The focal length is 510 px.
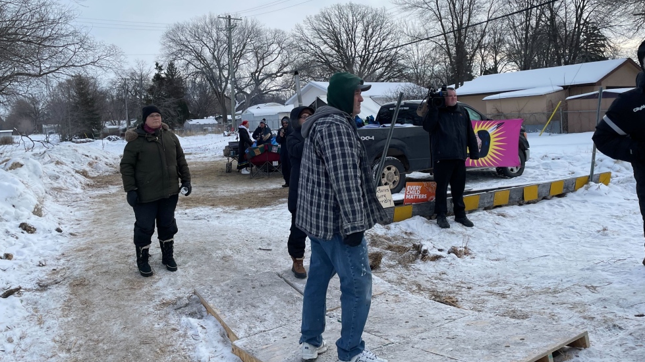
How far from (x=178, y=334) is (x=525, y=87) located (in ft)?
100

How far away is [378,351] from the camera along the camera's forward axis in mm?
3451

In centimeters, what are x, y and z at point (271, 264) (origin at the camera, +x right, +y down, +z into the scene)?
(-61, 100, 610)

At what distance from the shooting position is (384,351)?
3440 mm

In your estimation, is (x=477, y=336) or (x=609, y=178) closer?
(x=477, y=336)

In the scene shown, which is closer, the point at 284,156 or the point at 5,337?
the point at 5,337

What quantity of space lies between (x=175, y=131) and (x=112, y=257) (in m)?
51.0

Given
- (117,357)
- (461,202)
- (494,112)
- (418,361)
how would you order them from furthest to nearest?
(494,112) → (461,202) → (117,357) → (418,361)

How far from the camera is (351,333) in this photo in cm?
304

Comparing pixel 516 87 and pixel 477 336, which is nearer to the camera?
pixel 477 336

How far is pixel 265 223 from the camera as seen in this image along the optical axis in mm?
8252

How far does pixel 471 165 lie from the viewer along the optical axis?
10.5 meters

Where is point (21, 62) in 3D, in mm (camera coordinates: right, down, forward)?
(-8591, -3393, 14562)

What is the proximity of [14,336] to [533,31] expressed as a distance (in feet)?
162

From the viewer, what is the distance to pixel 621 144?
3225 mm

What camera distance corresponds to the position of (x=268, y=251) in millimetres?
6620

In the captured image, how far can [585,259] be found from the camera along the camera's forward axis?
6.04 metres

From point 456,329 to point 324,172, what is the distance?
67.4 inches

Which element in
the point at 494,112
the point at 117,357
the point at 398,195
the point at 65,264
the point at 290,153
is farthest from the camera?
the point at 494,112

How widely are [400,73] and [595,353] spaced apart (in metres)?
54.3

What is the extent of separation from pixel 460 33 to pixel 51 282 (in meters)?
46.2

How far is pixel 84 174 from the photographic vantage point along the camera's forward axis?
1631cm

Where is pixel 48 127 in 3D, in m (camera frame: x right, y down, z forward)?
(-27.71, -5.43, 51.62)
